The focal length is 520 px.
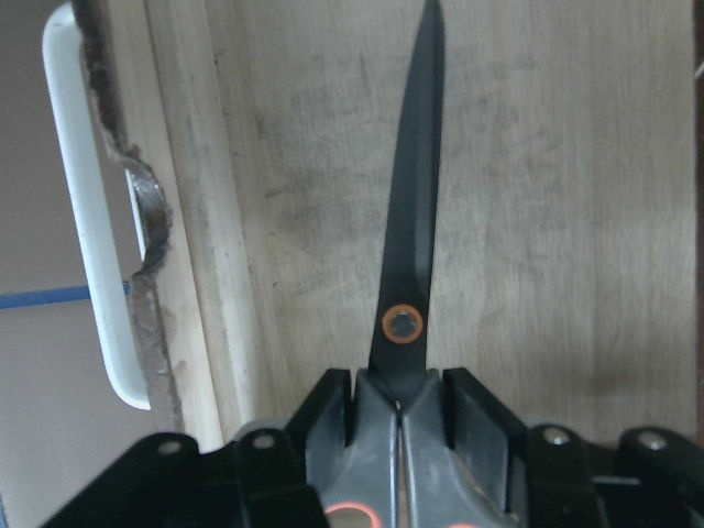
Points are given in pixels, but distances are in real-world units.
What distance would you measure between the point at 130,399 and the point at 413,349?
14.0 cm

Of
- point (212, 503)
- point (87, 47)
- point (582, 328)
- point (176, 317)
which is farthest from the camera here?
point (582, 328)

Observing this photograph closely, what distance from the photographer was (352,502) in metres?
0.132

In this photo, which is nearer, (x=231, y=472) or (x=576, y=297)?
(x=231, y=472)

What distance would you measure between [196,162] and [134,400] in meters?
0.103

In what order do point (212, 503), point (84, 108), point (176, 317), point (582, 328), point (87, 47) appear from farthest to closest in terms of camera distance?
1. point (582, 328)
2. point (84, 108)
3. point (176, 317)
4. point (87, 47)
5. point (212, 503)

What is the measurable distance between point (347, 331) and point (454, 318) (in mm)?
50

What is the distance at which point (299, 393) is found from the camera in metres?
0.250

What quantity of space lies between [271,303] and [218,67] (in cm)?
10.9

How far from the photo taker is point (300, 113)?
228 mm

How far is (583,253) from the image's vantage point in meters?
0.224

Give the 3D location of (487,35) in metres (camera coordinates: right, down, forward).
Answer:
(0.053, -0.094, 0.213)

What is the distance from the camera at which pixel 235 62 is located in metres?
0.227

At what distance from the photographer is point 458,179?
22.4cm

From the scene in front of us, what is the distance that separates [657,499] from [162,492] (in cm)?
9.0

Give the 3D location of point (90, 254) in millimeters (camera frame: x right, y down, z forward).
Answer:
(-110, -3, 210)

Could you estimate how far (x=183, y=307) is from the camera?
0.636ft

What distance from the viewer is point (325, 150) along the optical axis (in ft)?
0.751

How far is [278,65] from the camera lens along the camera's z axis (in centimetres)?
22.5

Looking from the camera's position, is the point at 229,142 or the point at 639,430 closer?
the point at 639,430

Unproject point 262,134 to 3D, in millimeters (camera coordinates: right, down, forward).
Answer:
(-44, -58, 231)

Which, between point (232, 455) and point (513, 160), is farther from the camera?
point (513, 160)

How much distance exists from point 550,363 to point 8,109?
36.3cm
